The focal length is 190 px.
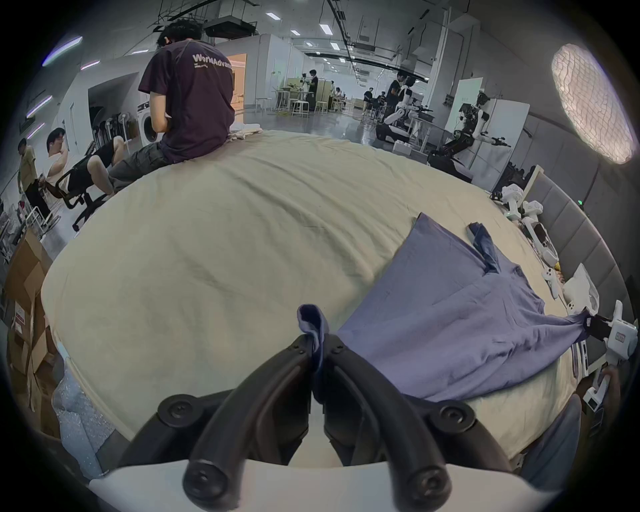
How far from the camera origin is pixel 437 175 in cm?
74.1

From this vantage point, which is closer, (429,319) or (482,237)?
(429,319)

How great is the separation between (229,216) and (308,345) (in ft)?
1.001

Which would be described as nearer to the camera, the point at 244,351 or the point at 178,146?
the point at 244,351

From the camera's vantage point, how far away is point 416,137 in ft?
10.388

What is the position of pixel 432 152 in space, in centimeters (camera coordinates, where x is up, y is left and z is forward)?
(151.1, -163.3, 216.6)

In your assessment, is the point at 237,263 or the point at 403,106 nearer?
the point at 237,263

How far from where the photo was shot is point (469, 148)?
8.099ft

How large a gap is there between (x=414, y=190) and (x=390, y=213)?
21.3 centimetres

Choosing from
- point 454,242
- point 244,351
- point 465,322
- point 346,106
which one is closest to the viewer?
point 244,351

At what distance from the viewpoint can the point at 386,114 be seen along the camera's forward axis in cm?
311.2

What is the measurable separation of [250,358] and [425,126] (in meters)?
4.500

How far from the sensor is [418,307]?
0.236m

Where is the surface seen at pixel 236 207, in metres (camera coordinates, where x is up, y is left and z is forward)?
(0.097, 0.164, 0.340)

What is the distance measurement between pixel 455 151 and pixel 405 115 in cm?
162.0

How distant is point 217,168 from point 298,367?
57.5 centimetres

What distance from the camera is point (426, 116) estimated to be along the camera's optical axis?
2610mm

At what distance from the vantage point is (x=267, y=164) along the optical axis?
0.493 meters

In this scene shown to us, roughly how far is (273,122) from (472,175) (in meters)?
4.044

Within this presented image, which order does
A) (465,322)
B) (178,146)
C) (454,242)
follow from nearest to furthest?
(465,322)
(454,242)
(178,146)

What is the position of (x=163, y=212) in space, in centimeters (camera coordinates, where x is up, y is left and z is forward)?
(9.6, 34.0, 31.0)

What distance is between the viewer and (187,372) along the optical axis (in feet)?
0.480

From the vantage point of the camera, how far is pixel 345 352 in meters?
0.083
